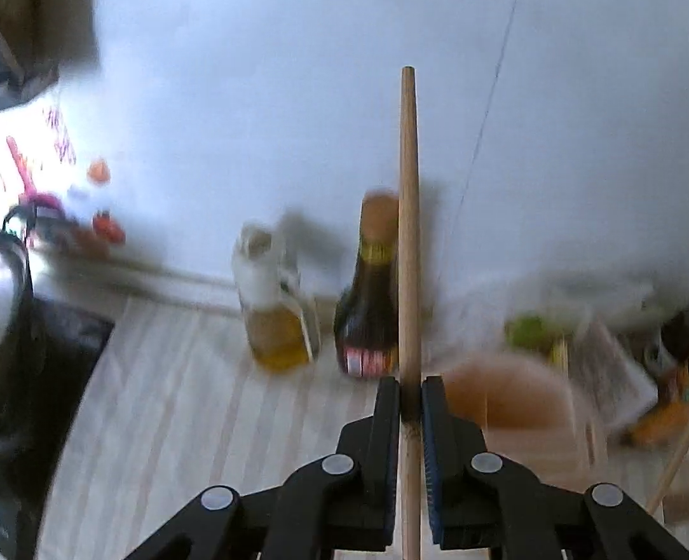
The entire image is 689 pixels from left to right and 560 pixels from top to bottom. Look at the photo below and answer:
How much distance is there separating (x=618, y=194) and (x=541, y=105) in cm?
11.6

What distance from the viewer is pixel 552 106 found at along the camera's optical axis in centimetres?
24.2

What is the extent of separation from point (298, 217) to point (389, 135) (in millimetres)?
130

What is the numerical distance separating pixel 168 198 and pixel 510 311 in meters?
0.387

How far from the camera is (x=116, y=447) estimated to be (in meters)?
0.381

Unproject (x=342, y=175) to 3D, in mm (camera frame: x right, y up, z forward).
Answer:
(-3, 92, 338)

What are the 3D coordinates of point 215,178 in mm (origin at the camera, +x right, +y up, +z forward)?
(-131, 100, 367)

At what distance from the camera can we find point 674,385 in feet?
0.964

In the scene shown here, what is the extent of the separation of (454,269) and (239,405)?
28.7cm

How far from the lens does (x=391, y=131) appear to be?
0.295 m

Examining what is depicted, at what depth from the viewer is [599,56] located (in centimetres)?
20.0

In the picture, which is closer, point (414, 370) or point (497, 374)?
point (414, 370)

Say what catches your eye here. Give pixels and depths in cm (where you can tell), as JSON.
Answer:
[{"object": "light wooden chopstick", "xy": [409, 210]}, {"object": "oil jar", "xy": [276, 318], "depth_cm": 38.8}, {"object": "dark sauce bottle", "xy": [368, 312], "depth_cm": 36.1}]

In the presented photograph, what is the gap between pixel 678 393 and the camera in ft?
0.934

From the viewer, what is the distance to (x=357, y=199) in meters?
0.355

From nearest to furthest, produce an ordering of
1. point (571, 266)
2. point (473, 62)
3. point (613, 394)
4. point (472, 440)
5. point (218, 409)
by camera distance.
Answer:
point (472, 440)
point (473, 62)
point (613, 394)
point (571, 266)
point (218, 409)

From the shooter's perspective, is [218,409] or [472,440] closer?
[472,440]

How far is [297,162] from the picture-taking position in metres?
0.336
